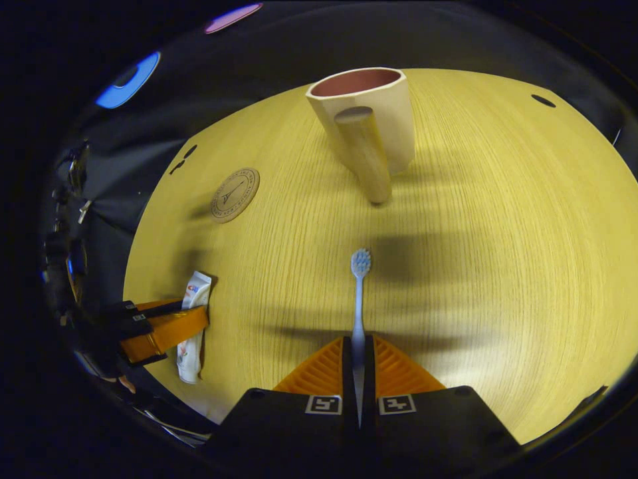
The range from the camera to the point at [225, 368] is 178 mm.
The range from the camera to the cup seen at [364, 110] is 93 mm.
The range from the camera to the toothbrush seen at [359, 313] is 146 mm.
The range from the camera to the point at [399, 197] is 172 mm.
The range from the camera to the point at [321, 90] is 139 mm.
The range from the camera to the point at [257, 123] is 351 mm.
